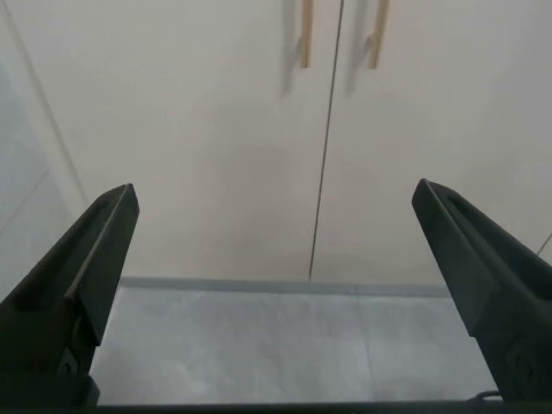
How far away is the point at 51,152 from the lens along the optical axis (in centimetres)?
53.2

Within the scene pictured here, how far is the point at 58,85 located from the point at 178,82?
16.1cm

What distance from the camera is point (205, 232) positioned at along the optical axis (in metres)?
0.643

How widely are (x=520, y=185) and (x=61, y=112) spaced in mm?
660

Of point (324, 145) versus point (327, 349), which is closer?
point (324, 145)

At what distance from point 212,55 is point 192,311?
0.567 m

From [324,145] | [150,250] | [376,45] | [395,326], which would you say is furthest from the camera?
[395,326]

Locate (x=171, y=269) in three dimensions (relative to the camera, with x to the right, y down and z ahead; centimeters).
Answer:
(-20.4, 12.2, 70.8)

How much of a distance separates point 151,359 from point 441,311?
2.025 ft

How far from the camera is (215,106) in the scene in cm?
48.3

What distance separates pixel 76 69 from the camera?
448 millimetres

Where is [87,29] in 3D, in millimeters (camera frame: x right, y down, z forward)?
(-219, -207, 417)

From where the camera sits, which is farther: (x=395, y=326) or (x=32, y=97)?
(x=395, y=326)

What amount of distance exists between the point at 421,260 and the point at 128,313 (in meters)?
0.619

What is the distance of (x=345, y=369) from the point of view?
72.7cm

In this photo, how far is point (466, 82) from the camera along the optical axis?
461 mm

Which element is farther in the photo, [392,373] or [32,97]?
[392,373]

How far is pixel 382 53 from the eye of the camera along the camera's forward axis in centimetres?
43.9

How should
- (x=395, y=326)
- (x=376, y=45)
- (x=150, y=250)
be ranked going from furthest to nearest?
1. (x=395, y=326)
2. (x=150, y=250)
3. (x=376, y=45)

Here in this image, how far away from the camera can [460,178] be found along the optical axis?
22.01 inches

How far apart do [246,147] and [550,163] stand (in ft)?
1.382

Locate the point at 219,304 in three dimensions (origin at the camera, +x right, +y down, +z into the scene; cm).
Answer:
(-13.0, 21.9, 82.7)

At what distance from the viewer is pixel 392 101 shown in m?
0.479
